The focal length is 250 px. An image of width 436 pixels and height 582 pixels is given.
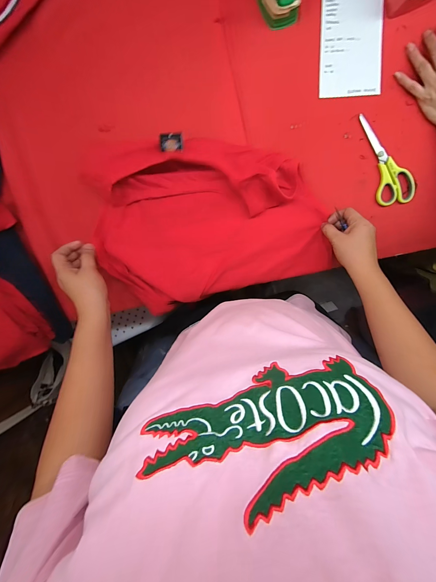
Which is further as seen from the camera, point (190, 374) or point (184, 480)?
point (190, 374)

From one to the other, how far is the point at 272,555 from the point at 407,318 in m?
0.359

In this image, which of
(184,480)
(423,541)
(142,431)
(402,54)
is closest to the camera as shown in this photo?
(423,541)

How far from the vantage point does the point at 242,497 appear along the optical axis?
182mm

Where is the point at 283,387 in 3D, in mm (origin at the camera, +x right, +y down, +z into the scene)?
(60, 84, 231)

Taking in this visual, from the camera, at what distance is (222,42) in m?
0.399

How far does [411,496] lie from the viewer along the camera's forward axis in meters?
0.161

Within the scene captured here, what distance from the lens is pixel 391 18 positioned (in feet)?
1.195

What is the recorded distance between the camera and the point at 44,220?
523 mm

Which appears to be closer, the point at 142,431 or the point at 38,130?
the point at 142,431

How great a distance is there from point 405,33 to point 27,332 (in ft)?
2.942

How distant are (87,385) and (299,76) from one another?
63.4 centimetres

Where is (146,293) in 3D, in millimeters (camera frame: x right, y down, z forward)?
(-152, -3, 547)

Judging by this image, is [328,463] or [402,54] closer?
[328,463]

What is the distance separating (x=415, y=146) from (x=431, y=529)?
0.561 m

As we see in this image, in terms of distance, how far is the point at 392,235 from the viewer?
48.4 centimetres

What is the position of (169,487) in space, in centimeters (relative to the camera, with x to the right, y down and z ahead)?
(-3.4, 13.7, 19.7)

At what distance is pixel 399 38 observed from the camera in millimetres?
374

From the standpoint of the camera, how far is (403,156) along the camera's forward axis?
0.437 metres

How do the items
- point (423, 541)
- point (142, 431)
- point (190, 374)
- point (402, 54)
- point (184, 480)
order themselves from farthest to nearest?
point (402, 54)
point (190, 374)
point (142, 431)
point (184, 480)
point (423, 541)

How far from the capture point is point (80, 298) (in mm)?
425

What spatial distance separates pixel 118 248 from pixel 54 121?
0.848ft

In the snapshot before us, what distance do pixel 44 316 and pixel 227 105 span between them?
0.572m
